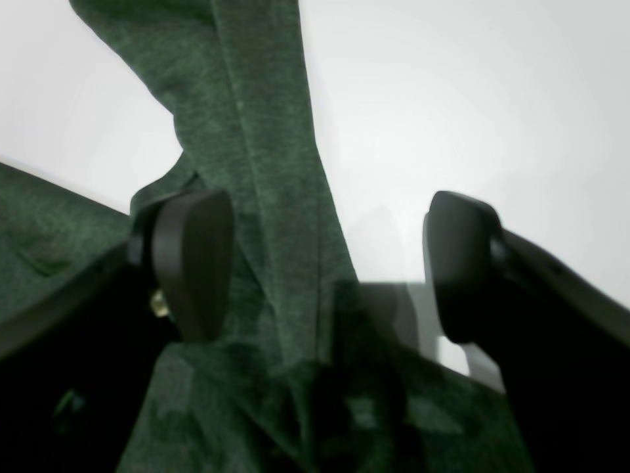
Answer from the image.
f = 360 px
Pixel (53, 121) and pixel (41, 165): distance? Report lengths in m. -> 0.023 m or so.
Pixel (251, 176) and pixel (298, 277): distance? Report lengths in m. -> 0.042 m or so.
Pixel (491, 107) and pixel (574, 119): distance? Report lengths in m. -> 0.034 m or so.
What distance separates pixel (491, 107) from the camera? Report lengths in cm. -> 14.7 cm, roughly.
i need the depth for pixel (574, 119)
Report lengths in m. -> I'd estimate 0.140 m.
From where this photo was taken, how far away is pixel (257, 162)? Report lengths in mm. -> About 134 mm from the camera.
